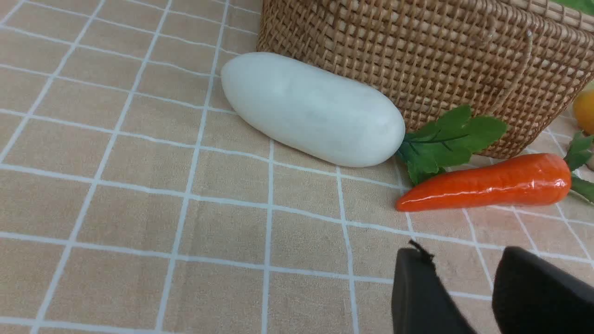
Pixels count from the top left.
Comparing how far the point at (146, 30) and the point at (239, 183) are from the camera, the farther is the point at (146, 30).
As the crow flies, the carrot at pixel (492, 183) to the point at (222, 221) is 7.4 inches.
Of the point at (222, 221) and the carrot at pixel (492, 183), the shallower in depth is the point at (222, 221).
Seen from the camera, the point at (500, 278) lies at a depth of 4.4 inches.
